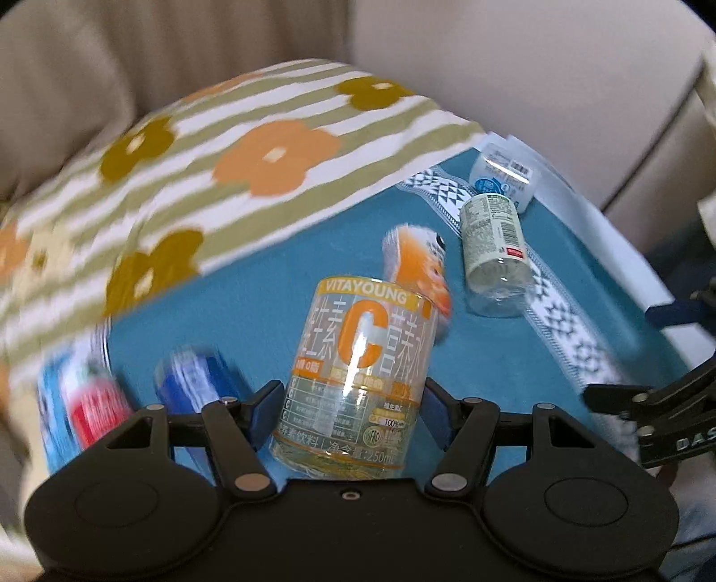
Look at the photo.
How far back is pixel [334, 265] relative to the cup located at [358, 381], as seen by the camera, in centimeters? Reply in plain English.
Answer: By about 20.9 centimetres.
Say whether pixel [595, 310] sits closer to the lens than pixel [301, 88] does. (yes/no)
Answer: yes
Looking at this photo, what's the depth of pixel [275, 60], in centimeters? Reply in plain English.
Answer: Its depth is about 104.1 centimetres.
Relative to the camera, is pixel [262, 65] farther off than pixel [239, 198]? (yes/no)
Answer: yes
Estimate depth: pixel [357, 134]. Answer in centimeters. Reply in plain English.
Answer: Pixel [357, 134] sits about 71.0 centimetres away.
